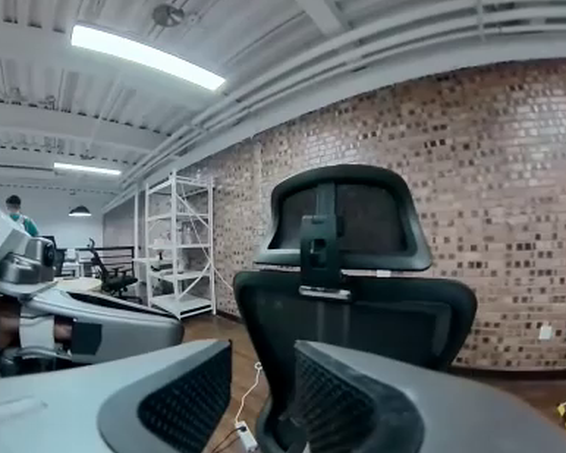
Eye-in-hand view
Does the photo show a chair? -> Yep.
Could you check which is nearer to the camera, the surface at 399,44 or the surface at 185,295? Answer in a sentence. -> When the surface at 399,44 and the surface at 185,295 are compared by distance to the camera, the closer is the surface at 399,44.
